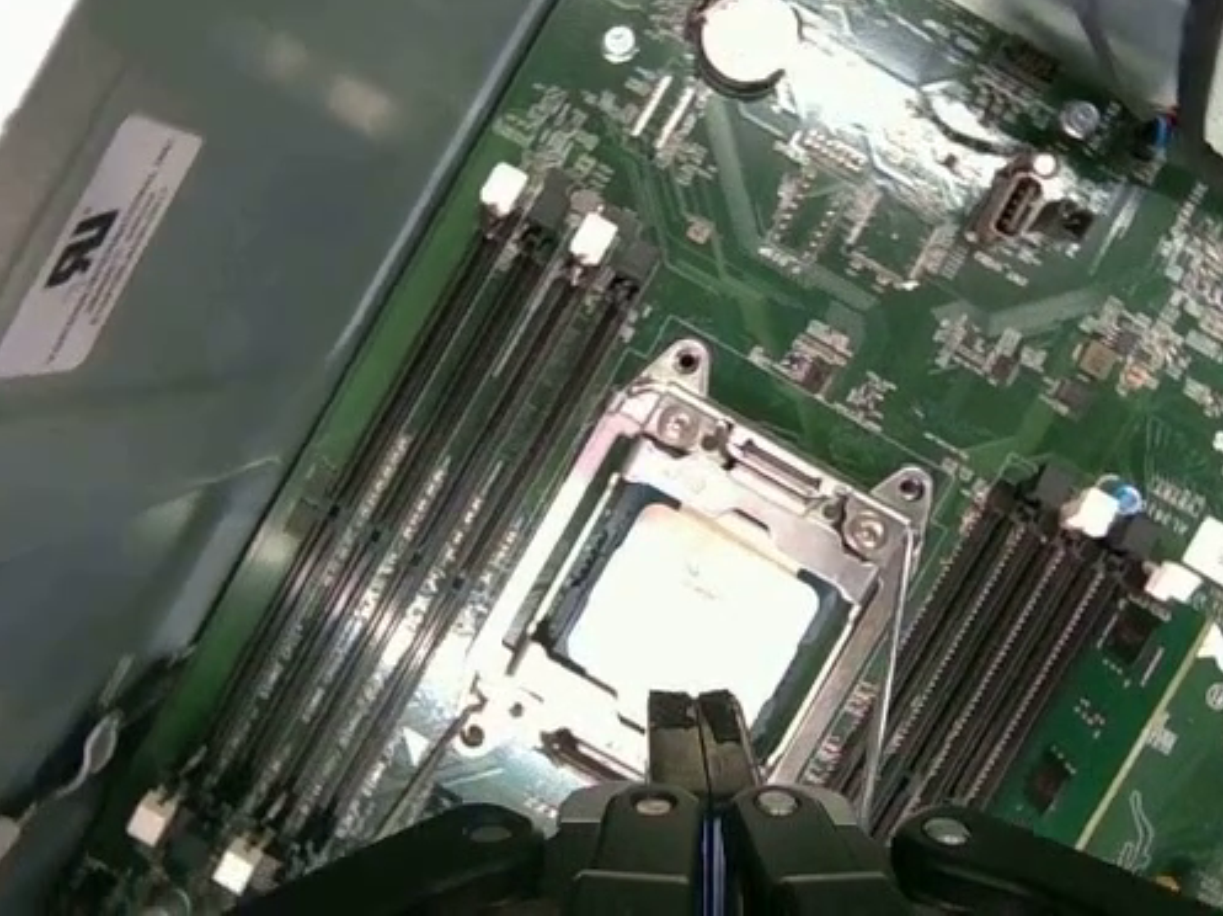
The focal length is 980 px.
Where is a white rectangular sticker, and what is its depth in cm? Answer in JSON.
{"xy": [67, 306], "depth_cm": 10.1}
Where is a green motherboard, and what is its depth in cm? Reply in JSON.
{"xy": [926, 252], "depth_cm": 21.1}
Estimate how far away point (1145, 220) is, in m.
0.210
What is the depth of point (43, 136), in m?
0.082
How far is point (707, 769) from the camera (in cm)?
12.7
